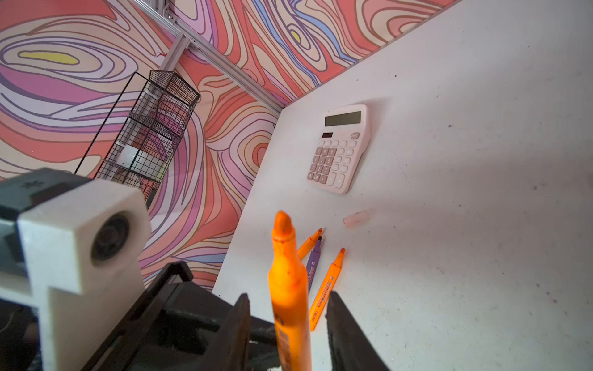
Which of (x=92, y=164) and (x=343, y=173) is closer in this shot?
(x=343, y=173)

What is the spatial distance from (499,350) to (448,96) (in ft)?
0.863

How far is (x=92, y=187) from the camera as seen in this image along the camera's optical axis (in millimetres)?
84

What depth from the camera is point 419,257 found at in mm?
229

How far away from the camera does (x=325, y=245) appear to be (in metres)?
0.343

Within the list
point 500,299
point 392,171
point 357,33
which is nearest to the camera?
point 500,299

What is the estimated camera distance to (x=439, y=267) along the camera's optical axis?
0.212m

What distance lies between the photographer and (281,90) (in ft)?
2.453

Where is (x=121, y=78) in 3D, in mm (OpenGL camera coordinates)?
(-453, 277, -577)

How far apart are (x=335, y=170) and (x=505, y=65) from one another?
0.774 feet

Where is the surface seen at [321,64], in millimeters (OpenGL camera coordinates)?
(105, 317, -583)

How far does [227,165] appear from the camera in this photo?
2.397 feet

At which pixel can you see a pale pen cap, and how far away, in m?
[357,218], 0.303 m

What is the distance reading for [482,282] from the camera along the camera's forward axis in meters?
0.183

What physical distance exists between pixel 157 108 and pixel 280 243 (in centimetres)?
66.8

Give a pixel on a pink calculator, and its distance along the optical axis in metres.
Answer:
[340, 147], 0.378 metres

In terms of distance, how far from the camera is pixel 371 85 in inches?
16.40

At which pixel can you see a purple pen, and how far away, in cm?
[313,263], 33.6 cm

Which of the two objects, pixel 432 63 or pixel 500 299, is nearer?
pixel 500 299

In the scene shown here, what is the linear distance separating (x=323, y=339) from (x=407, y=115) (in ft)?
1.072
